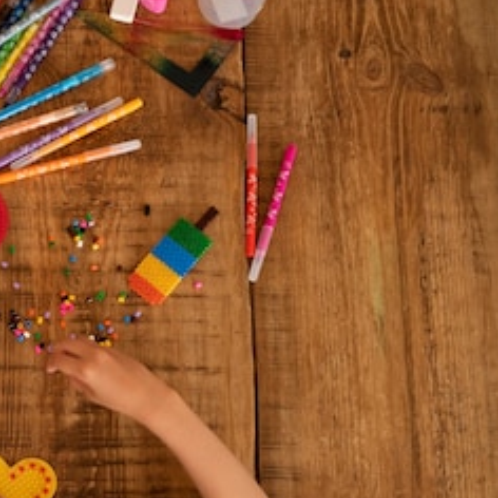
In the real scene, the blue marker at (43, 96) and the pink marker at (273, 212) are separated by 0.8 ft, point to point.
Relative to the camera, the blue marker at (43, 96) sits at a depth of 4.8 ft.
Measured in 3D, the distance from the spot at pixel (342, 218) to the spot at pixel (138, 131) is 0.7 ft.
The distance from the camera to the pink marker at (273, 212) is 4.7 ft.
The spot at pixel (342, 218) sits 4.7 ft from the camera.
